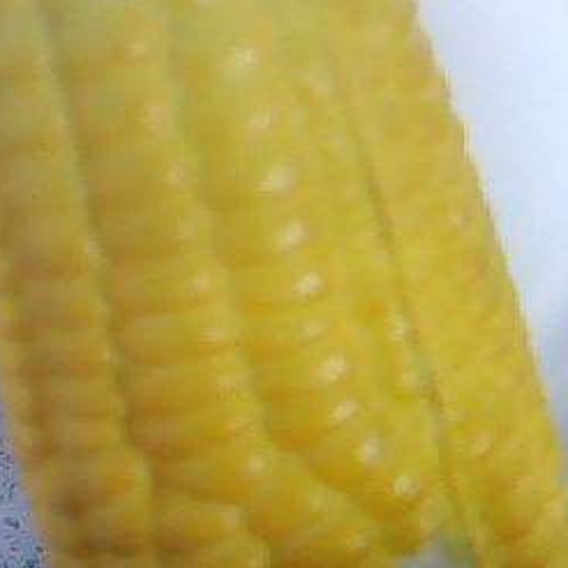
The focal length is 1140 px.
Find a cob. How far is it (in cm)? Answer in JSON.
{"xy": [278, 423], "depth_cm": 8.3}
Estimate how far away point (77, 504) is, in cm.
8.7
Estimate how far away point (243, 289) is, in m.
0.08
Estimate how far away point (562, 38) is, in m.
0.30
